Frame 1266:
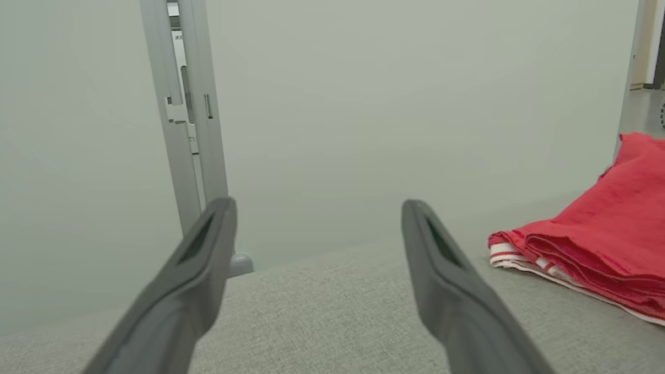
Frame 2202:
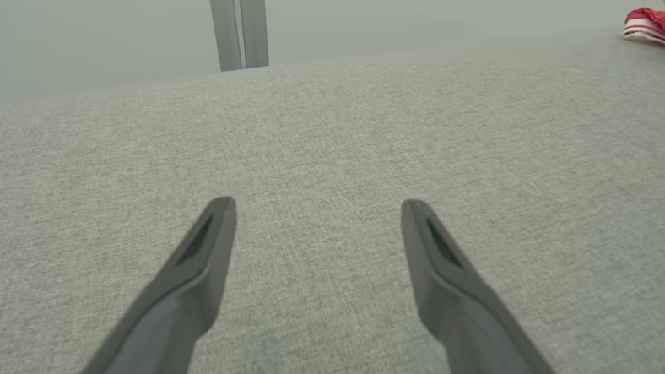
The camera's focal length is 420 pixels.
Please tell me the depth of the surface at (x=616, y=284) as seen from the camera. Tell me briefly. 15.5 cm from the camera.
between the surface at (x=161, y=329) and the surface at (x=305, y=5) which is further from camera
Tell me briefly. the surface at (x=305, y=5)
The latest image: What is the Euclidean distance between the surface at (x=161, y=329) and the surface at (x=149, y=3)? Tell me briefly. My estimate is 59.2 cm.
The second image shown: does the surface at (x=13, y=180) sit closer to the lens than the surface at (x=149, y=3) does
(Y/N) Y
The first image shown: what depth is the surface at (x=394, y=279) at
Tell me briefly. Close to 34.4 cm.
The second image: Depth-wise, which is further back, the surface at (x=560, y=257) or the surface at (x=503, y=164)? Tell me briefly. That would be the surface at (x=503, y=164).
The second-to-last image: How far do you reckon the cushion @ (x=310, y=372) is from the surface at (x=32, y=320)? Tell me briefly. It comes to 53.5 cm.
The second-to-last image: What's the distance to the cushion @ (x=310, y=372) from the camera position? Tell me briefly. Approximately 24.1 cm.
